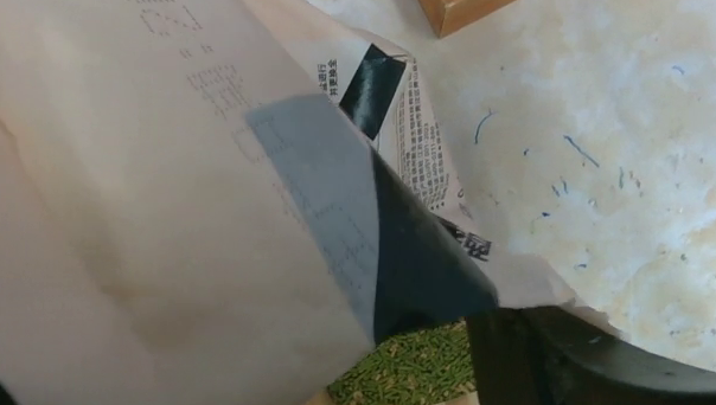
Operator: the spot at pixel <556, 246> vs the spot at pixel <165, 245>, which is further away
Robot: The spot at pixel <556, 246>.
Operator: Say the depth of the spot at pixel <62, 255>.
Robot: 0.073 m.
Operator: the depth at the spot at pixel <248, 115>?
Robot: 0.088 m.
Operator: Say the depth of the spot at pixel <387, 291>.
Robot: 0.087 m.
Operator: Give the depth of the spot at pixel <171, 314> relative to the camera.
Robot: 0.076 m.
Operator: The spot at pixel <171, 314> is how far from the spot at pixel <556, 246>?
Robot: 0.242 m.
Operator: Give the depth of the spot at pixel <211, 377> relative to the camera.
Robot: 0.078 m.
